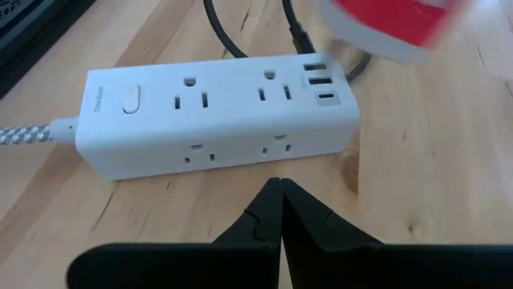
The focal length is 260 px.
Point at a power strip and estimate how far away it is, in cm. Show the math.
Location: (207, 115)
Endpoints: (77, 127), (355, 102)
Apparent size = sqrt((355 - 77)**2 + (127 - 102)**2) = 279 px
Physical size ~ 12.8 cm
Depth = focal length * physical size / apparent size = 260 * 12.8 / 279 = 11.9 cm
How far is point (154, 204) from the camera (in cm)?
13.5
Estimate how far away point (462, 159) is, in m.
0.160
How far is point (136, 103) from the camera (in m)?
0.119
